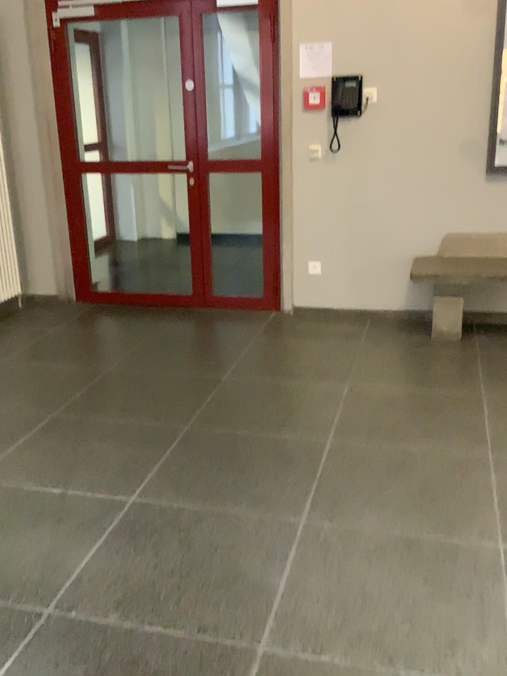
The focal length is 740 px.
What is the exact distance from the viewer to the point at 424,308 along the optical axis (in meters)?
5.03

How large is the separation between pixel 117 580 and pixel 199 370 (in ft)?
6.51

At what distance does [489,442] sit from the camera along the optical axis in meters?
3.34

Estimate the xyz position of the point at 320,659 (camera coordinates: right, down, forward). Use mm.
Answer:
(186, 897, 2074)

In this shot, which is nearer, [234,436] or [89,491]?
[89,491]

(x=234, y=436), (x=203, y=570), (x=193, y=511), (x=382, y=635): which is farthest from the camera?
(x=234, y=436)

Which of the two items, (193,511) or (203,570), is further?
(193,511)

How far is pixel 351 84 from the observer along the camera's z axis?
471cm

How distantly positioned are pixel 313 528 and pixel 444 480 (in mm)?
647

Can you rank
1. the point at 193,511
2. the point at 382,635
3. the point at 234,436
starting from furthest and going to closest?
the point at 234,436
the point at 193,511
the point at 382,635

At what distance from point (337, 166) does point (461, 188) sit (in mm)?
810

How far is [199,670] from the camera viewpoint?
80.5 inches

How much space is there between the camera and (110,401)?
389cm

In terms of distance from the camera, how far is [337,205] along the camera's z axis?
499 centimetres

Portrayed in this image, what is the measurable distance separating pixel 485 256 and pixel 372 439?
194 centimetres

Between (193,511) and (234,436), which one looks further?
(234,436)

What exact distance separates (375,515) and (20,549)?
1.30 metres

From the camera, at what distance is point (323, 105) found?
4.76 m

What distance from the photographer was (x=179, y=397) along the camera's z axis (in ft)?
12.9

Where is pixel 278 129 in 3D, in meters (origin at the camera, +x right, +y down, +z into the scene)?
(0.17, -1.40, 4.93)

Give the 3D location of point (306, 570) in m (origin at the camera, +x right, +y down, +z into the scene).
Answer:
(0.18, 0.77, 2.47)

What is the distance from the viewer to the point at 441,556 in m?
2.53

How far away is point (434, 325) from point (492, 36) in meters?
1.77
